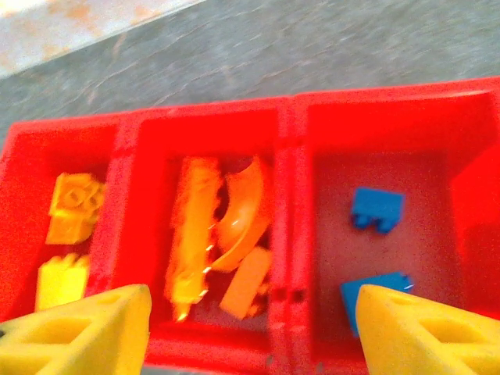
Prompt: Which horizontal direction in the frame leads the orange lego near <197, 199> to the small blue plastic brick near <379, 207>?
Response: Right.

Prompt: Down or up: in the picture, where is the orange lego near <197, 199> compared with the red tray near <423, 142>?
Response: Down.

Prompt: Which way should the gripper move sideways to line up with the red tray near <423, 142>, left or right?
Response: Right.

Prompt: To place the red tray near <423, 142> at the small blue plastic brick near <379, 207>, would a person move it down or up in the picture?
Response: Down.

